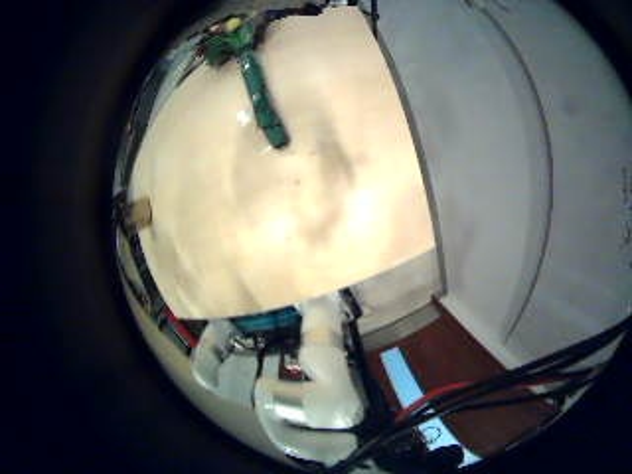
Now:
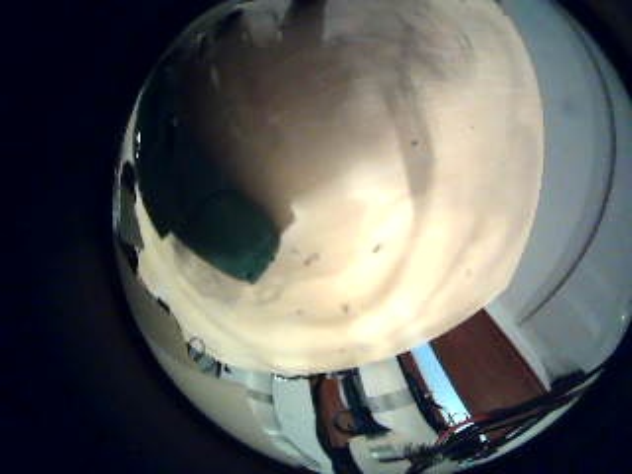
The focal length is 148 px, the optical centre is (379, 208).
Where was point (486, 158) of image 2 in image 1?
[350, 135]
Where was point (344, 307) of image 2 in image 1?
[299, 182]
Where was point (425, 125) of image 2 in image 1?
[327, 127]
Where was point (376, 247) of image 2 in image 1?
[313, 156]
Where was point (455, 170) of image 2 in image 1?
[337, 137]
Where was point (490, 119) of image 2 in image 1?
[351, 123]
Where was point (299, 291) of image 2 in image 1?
[287, 169]
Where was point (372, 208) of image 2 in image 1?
[313, 144]
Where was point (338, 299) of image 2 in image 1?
[298, 176]
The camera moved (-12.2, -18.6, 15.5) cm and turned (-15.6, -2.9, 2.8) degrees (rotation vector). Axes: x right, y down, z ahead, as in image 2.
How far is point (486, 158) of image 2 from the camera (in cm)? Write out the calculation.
In image 1: (350, 135)
Lens distortion: too large to triangulate
Estimated depth ≈ 7.7 cm
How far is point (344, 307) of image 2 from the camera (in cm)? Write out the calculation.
In image 1: (299, 182)
Lens distortion: too large to triangulate
Estimated depth ≈ 9.3 cm
